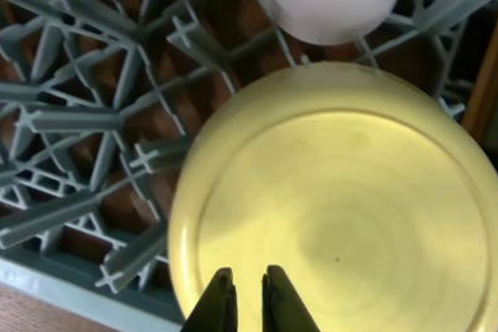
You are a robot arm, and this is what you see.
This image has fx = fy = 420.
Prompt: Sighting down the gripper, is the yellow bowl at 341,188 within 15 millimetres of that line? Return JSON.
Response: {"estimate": false}

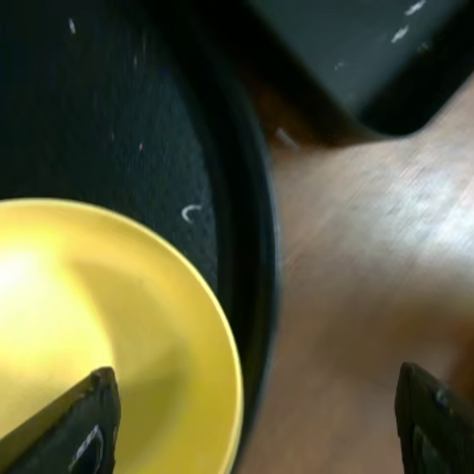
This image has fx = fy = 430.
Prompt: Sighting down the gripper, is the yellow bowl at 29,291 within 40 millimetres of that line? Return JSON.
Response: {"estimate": false}

